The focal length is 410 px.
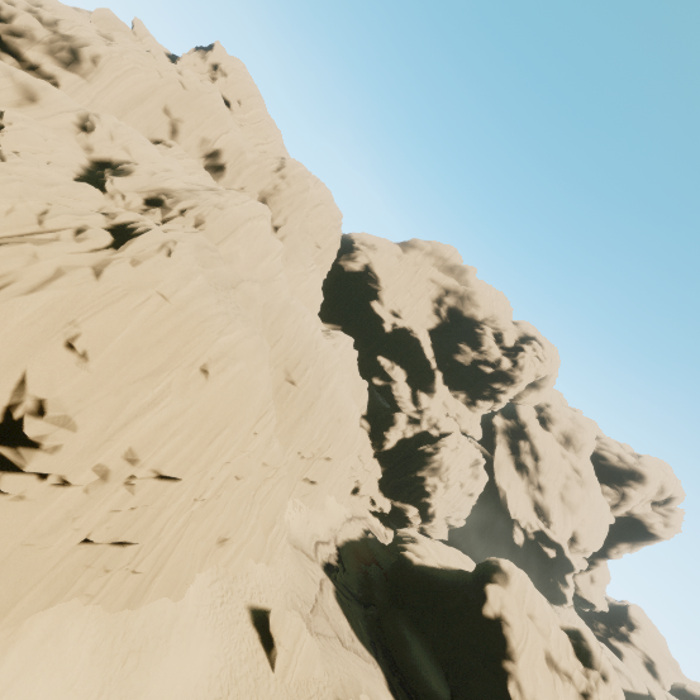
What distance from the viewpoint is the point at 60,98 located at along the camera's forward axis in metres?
24.2

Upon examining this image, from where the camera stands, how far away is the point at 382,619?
33.5 meters

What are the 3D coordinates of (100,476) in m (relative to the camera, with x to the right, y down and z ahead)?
(-7.43, 3.76, 12.19)

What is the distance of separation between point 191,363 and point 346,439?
2741 cm

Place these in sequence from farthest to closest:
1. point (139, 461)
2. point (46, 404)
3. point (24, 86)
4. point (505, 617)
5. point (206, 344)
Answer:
point (505, 617) → point (24, 86) → point (206, 344) → point (139, 461) → point (46, 404)

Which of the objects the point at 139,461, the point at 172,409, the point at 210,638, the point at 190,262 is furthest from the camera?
the point at 210,638

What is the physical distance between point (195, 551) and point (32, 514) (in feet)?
34.4

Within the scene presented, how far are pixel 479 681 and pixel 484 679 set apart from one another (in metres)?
0.61

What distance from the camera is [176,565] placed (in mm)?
18062

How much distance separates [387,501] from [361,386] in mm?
16960

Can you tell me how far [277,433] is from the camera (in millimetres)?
28289

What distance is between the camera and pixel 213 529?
2095cm

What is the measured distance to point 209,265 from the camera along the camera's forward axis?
18.0 meters

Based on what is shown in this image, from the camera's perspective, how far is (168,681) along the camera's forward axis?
1551 centimetres

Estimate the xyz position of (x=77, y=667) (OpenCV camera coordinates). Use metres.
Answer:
(-8.49, 9.90, 12.89)

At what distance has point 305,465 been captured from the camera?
3749 centimetres

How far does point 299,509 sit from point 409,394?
2649 centimetres

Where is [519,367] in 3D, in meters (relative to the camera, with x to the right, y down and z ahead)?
(25.71, 2.60, 61.35)

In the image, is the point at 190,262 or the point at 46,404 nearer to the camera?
the point at 46,404

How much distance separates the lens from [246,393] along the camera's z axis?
15691 mm

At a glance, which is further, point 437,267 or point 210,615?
point 437,267

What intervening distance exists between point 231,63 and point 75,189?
3975 cm

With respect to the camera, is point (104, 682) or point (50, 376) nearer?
point (50, 376)
